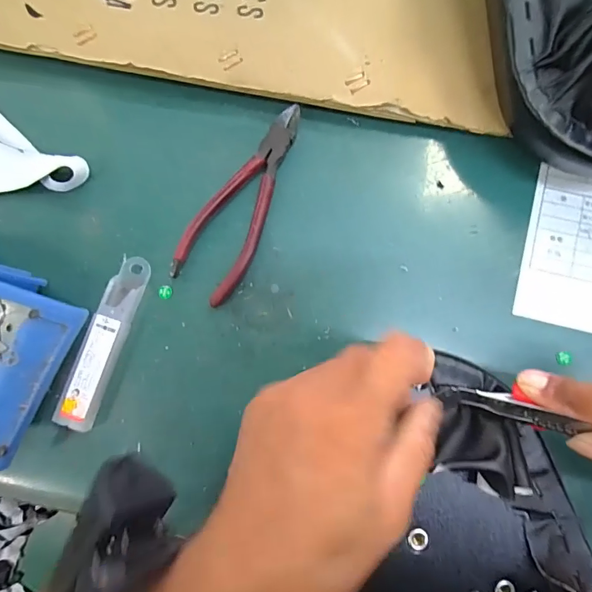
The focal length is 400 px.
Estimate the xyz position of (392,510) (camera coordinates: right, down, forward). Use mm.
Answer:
(37, 81, 152)

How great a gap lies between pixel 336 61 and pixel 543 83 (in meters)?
0.138

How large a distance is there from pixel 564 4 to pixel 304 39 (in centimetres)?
16.5

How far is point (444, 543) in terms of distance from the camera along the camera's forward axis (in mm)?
223

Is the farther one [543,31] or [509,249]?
[509,249]

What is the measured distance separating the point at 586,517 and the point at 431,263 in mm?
199

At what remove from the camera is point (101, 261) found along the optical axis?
0.990 ft

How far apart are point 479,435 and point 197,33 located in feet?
1.108

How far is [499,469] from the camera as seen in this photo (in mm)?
203

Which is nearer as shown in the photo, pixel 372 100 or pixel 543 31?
pixel 543 31

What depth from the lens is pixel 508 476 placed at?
0.669ft

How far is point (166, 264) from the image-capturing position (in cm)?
30.2

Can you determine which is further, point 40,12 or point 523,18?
point 40,12

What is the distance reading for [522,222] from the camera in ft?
0.951

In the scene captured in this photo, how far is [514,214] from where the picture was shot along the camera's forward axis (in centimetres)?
29.1

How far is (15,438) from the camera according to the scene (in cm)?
26.7

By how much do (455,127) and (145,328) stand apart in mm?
269

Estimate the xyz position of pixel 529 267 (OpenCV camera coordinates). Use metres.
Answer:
(0.167, -0.020, 0.286)

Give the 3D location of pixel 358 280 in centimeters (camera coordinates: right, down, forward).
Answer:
(4.5, -1.1, 29.2)

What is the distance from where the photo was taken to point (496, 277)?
0.937 ft

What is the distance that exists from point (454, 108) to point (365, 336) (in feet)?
0.576
